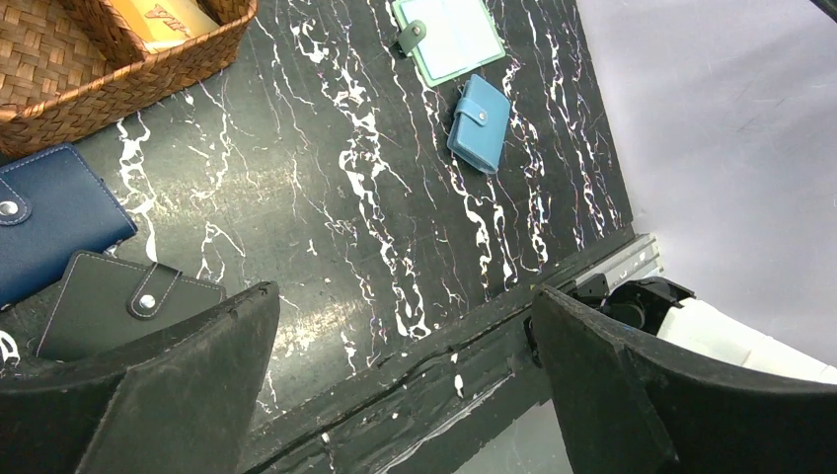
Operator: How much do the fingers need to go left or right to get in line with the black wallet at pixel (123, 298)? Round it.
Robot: left: 8 in
